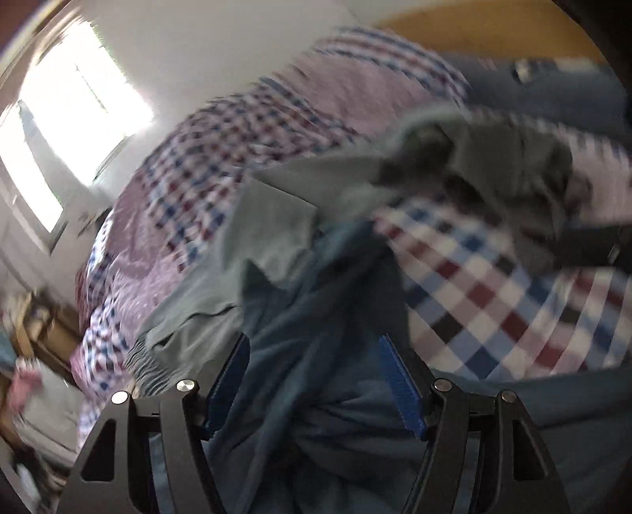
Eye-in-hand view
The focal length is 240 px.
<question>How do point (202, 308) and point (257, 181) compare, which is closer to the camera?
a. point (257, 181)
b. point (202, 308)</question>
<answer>b. point (202, 308)</answer>
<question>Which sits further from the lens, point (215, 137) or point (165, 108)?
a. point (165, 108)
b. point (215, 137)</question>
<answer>a. point (165, 108)</answer>
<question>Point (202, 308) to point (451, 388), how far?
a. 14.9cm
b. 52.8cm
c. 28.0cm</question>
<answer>c. 28.0cm</answer>
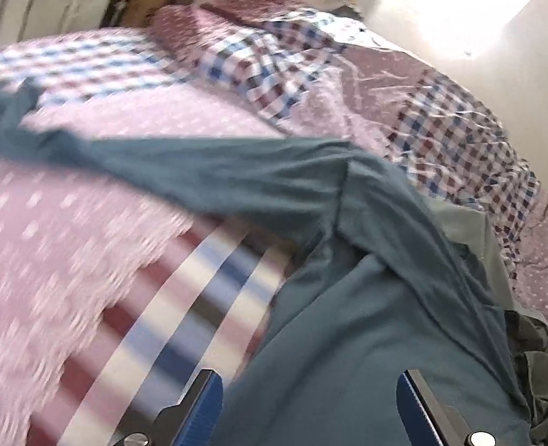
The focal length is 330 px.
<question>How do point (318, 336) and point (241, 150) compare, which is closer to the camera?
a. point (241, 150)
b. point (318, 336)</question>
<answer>b. point (318, 336)</answer>
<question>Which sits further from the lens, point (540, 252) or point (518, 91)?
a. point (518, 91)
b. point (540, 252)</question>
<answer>a. point (518, 91)</answer>
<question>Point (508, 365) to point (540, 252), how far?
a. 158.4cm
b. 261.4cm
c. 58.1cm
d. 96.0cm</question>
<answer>c. 58.1cm</answer>
